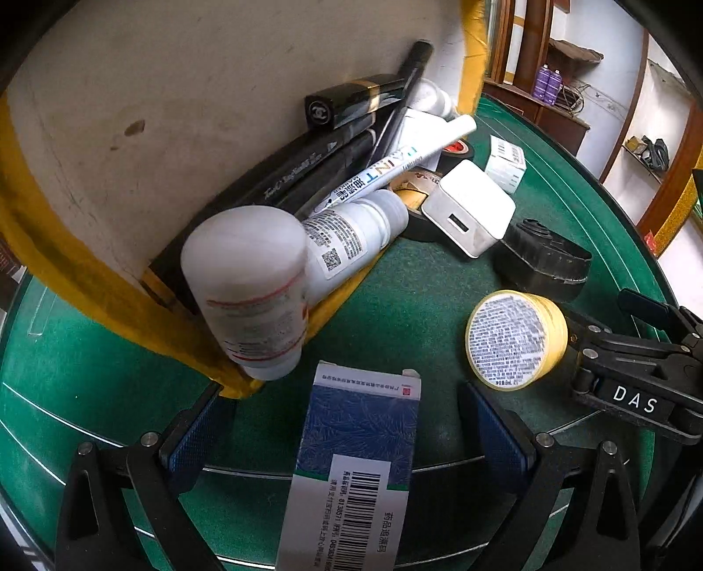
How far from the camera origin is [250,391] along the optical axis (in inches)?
4.17

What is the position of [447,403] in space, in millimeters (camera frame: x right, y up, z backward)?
(45, -45, -109)

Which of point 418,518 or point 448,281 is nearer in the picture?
point 418,518

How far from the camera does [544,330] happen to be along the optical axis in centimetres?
8.5

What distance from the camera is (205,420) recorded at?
0.267 ft

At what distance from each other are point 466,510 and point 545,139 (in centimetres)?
54.2

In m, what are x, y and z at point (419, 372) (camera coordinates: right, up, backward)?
(0.033, -0.031, -0.118)

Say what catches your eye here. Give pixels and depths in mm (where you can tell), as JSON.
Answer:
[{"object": "yellow jar", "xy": [514, 338], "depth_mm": 95}, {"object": "black ribbed cap", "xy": [545, 259]}, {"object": "yellow-rimmed tray", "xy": [88, 272]}, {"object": "black Chanel tube", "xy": [352, 106]}, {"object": "white paint marker", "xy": [396, 167], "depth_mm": 124}, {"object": "white charger", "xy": [470, 211], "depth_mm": 125}]

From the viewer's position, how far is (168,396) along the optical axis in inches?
4.25

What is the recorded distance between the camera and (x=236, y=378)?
0.097 metres

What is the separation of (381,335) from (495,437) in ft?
0.232

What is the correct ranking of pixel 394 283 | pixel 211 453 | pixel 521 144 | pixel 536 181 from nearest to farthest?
pixel 211 453
pixel 394 283
pixel 536 181
pixel 521 144

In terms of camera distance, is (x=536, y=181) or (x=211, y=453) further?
(x=536, y=181)

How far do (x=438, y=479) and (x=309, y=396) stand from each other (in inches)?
2.65

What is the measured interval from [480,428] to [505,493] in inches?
1.62

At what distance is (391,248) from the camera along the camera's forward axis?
15.9 cm

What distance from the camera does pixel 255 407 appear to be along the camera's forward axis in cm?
10.9

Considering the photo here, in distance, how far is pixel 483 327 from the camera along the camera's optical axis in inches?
4.27
